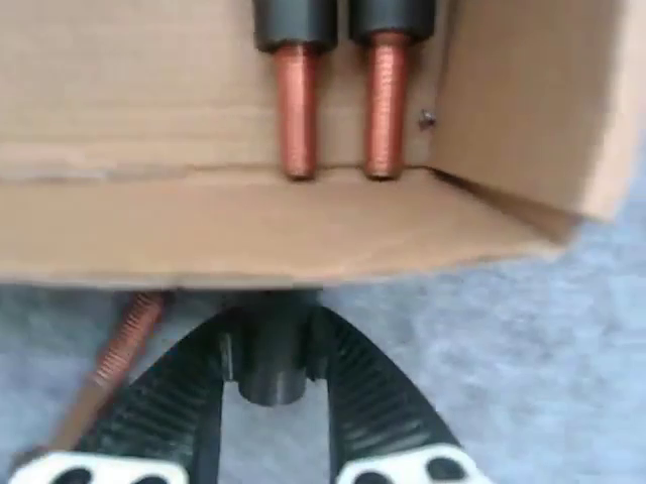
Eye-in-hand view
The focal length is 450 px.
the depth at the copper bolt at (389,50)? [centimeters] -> Approximately 9.4 cm.
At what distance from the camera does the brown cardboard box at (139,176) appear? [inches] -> Approximately 4.3 in.
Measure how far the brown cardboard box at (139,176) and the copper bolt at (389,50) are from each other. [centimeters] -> Approximately 6.4 cm.
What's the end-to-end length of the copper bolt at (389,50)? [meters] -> Approximately 0.030 m.
